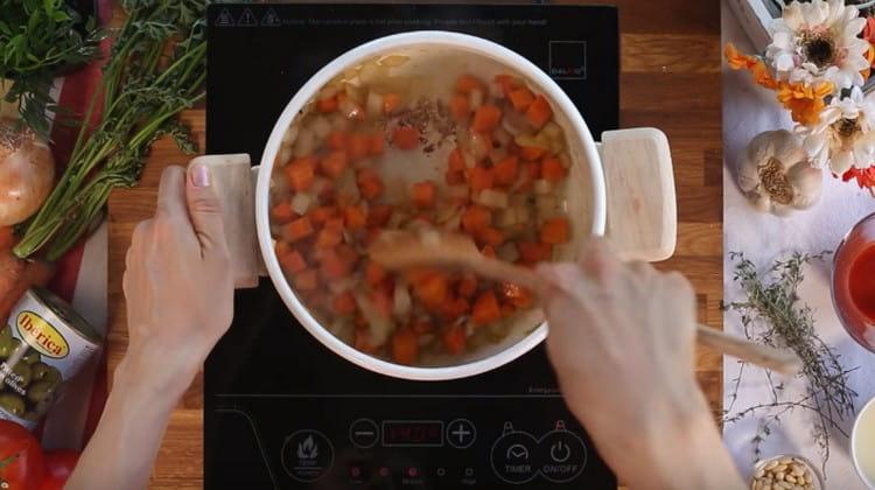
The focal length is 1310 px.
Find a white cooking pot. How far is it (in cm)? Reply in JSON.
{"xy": [595, 189], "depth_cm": 80.5}
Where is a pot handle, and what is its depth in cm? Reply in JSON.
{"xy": [639, 194], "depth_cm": 83.9}
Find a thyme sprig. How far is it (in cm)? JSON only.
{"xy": [796, 334], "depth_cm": 94.4}
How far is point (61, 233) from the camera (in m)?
0.973
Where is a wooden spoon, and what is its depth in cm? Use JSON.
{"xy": [495, 268], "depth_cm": 80.9}
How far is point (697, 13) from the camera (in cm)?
93.8
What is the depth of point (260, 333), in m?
0.903
